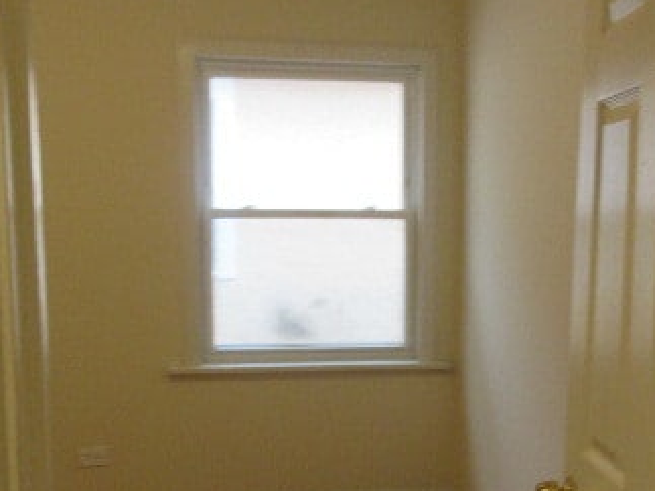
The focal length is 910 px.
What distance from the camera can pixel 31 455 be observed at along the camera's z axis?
0.94 meters

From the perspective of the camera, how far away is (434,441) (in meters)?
4.12

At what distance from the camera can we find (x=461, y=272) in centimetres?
408

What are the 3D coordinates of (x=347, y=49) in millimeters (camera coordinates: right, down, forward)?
(93, -823, 3972)

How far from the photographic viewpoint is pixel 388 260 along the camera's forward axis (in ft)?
13.5

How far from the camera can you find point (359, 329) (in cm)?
413

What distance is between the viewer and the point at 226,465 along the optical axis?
4.04m

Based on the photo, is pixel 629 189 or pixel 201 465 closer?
pixel 629 189

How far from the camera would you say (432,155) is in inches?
159

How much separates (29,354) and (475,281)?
10.0ft

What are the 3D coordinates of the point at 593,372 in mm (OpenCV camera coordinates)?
(434, 206, 1442)

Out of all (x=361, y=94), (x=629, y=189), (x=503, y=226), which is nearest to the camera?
(x=629, y=189)

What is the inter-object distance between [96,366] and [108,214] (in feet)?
2.13

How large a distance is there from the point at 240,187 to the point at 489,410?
144 centimetres

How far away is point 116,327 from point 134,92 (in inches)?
38.7

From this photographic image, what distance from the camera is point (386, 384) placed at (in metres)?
4.09

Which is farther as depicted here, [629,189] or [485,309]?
[485,309]

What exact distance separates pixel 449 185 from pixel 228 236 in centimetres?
100

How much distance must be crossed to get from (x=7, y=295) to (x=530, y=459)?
2.60 metres

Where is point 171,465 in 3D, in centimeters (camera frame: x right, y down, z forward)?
(-69, 98, 401)

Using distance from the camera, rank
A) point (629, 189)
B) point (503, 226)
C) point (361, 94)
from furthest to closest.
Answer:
point (361, 94) → point (503, 226) → point (629, 189)

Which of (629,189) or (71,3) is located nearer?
(629,189)

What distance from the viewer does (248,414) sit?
403 centimetres
